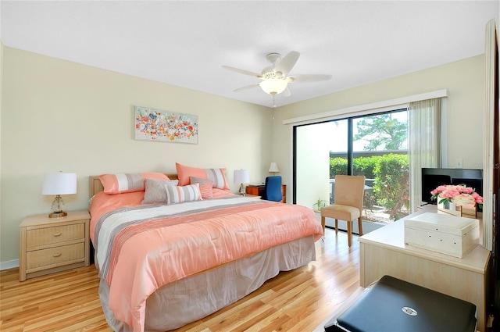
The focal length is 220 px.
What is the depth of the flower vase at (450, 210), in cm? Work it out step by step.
Edge pixels: (437, 205), (461, 210)
Real size: about 20.0 cm
Apparent size = sqrt((461 - 437)^2 + (210 - 205)^2) = 25 px
Depth = focal length * real size / apparent size = 220 * 20.0 / 25 = 176.0 cm
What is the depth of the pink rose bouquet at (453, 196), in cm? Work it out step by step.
Edge pixels: (431, 197), (482, 197)
Real size: about 34.7 cm
Apparent size = 482 - 431 = 51 px
Depth = focal length * real size / apparent size = 220 * 34.7 / 51 = 149.7 cm
